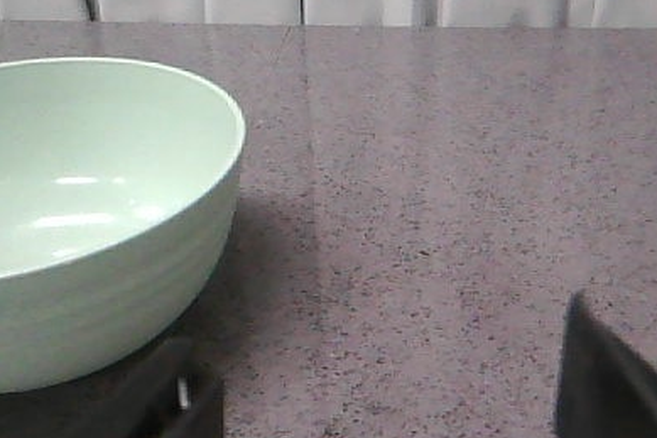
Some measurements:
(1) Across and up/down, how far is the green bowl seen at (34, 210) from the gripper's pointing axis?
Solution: left by 186 mm; down by 110 mm
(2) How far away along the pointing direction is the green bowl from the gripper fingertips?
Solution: around 313 mm
